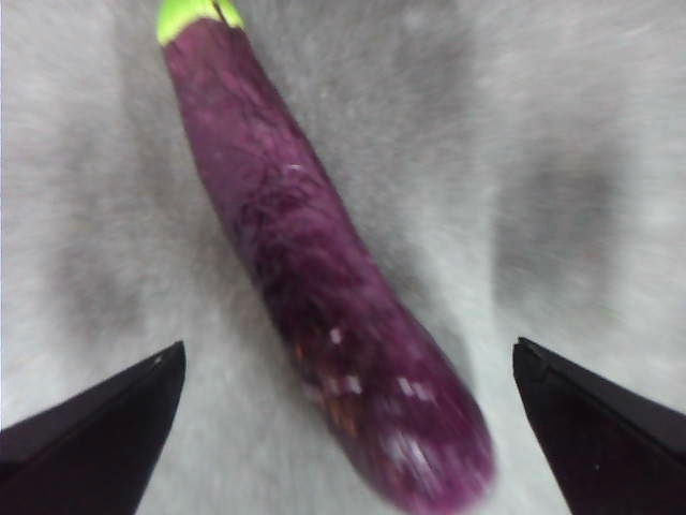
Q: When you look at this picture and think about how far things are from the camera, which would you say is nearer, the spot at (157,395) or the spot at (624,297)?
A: spot at (157,395)
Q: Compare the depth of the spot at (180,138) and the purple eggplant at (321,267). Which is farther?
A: spot at (180,138)
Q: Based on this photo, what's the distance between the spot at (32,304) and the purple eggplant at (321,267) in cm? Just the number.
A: 10
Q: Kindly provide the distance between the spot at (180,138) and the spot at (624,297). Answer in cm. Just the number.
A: 15
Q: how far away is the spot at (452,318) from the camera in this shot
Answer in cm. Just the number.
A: 16
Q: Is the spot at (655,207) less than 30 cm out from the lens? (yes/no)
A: yes
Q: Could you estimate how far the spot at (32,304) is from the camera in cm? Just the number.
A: 15
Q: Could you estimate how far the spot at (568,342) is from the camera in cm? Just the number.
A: 16
